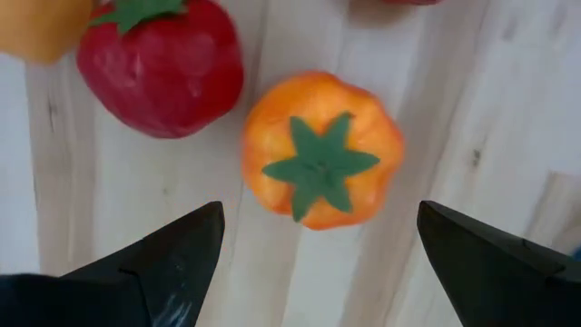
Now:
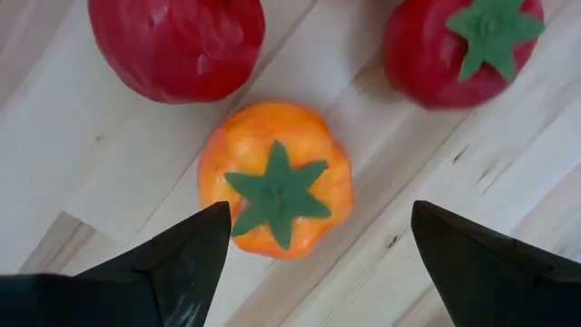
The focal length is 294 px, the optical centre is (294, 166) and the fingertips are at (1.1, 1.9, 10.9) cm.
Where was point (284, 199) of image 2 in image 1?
[328, 167]
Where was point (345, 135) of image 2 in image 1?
[368, 75]
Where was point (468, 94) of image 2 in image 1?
out of view
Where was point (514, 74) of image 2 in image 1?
out of view
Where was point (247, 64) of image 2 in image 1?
[233, 62]
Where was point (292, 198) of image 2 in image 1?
[334, 162]
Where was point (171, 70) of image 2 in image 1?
[171, 105]
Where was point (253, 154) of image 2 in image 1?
[276, 140]
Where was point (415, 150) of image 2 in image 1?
[451, 51]
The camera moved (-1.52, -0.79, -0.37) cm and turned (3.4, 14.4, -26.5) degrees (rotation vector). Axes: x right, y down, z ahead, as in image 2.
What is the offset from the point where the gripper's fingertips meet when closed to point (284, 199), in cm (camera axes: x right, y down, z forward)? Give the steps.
In image 1: (328, 167)
Lens distortion: small
With the camera's turn undone = (328, 167) rotated by (-3.4, -14.4, 26.5) degrees = (248, 182)
Parallax in x = 248 - 284 = -36 px
Pixels from centre = 248 - 294 = -46 px
Depth = (focal length * move right - pixels from centre * move ahead) / parallax = (294 * (-1.52) - (-46) * (-0.37)) / (-36) = (-446.88 - 17.02) / (-36) = -463.9 / (-36) = 12.9 cm
Right of the camera = (x - centre x) * depth / focal length = (284 - 294) * 12.9 / 294 = -0.4 cm
Down from the camera = (y - centre y) * depth / focal length = (199 - 166) * 12.9 / 294 = 1.4 cm
From the fingertips = (right, down, depth) - fingertips = (-0.4, 1.4, 12.9) - (1.1, 1.9, 10.9) = (-1.5, -0.5, 2.0) cm
Would the fingertips close on that exact spot? no
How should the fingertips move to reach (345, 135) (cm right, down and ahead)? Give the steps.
In image 1: (368, 75)
Lens distortion: small
With the camera's turn undone = (368, 75) rotated by (-3.4, -14.4, 26.5) degrees = (321, 121)
Parallax in x = 321 - 345 = -24 px
Pixels from centre = 321 - 294 = 27 px
Depth = (focal length * move right - pixels from centre * move ahead) / parallax = (294 * (-1.52) - 27 * (-0.37)) / (-24) = (-446.88 - (-9.99)) / (-24) = -436.89 / (-24) = 18.2 cm
Right of the camera = (x - centre x) * depth / focal length = (345 - 294) * 18.2 / 294 = 3.2 cm
Down from the camera = (y - centre y) * depth / focal length = (135 - 166) * 18.2 / 294 = -1.9 cm
From the fingertips = (right, down, depth) - fingertips = (3.2, -1.9, 18.2) - (1.1, 1.9, 10.9) = (2.1, -3.8, 7.3) cm
Would the fingertips close on that exact spot? no
